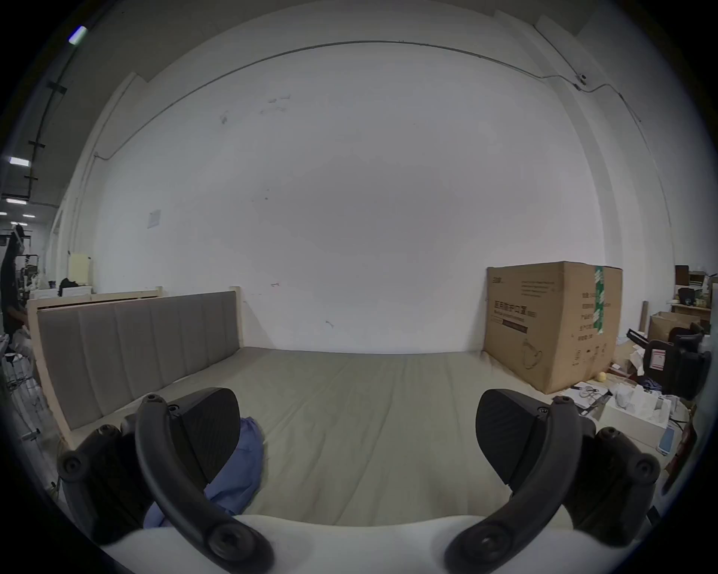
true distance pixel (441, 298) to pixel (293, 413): 945 millimetres
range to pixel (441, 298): 1146 millimetres
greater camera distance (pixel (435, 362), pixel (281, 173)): pixel (281, 173)
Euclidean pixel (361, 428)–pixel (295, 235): 1045 millimetres
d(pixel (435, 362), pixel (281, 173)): 1435 millimetres
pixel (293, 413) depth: 568 millimetres
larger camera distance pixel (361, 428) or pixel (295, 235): pixel (295, 235)
